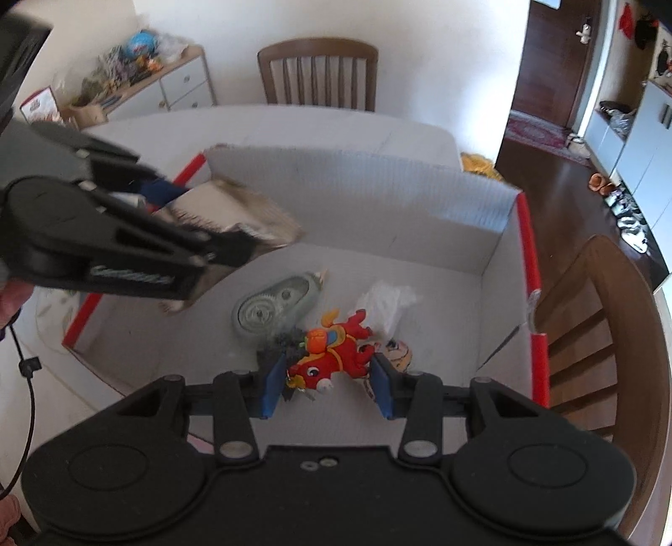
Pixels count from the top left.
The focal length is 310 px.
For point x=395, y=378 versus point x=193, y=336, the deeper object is point x=193, y=336.
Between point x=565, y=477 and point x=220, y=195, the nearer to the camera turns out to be point x=565, y=477.
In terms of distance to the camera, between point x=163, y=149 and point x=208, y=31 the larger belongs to point x=208, y=31.
